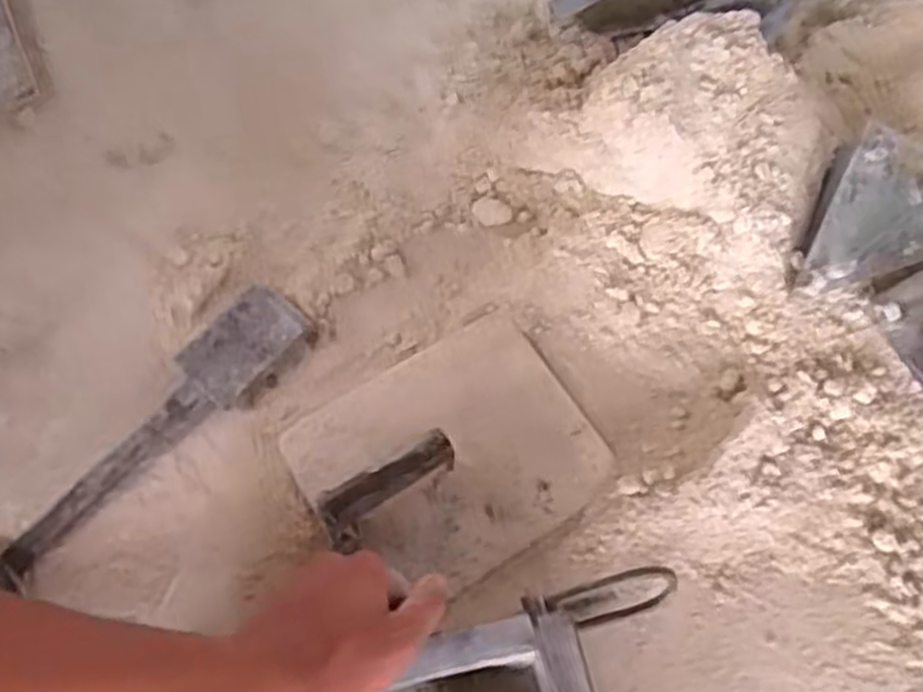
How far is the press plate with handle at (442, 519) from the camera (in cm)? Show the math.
Edge pixels: (317, 514), (548, 363)
Real span ≈ 19.9 cm
Span in pixels = √((548 - 317)² + (514 - 363)²) = 276 px
Focal length ≈ 830 px
Depth = focal length × real span / span in pixels = 830 × 19.9 / 276 = 59.8 cm
